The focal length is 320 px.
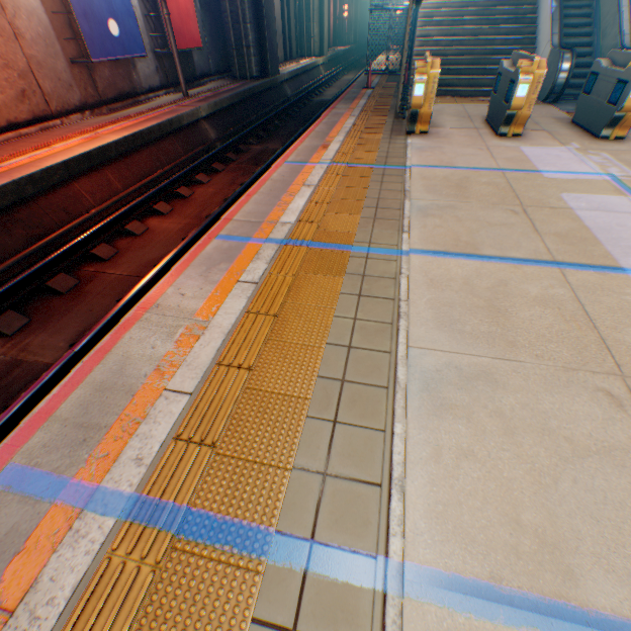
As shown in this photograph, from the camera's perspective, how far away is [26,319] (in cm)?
483

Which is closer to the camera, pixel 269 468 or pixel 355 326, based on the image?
pixel 269 468

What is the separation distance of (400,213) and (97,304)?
15.9 ft

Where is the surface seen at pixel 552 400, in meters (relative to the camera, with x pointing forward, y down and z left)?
(2.20, 0.58, -1.61)

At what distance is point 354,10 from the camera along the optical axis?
4024 cm

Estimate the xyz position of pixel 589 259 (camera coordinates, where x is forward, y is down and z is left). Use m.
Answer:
(3.48, -0.61, -2.95)

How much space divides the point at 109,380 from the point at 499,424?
9.14ft

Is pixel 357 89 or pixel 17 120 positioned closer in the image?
pixel 17 120

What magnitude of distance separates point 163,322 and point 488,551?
9.32 feet

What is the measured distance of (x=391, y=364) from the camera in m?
2.51

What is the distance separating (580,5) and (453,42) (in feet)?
15.6

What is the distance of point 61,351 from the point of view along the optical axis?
14.4ft

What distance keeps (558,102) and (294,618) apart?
13.8 meters

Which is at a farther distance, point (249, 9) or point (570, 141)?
point (249, 9)

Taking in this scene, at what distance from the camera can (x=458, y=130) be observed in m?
7.71

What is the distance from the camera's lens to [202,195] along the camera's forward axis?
8.38 metres

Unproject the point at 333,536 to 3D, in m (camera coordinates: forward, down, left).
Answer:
(1.67, 1.14, -0.09)

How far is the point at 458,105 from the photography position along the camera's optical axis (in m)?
10.0

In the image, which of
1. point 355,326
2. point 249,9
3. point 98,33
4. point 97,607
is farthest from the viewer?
point 249,9

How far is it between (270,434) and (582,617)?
5.56 ft

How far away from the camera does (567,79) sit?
361 inches

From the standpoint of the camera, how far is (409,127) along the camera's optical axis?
7.49 meters

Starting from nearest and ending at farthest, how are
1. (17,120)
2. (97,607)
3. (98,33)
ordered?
(97,607) → (17,120) → (98,33)
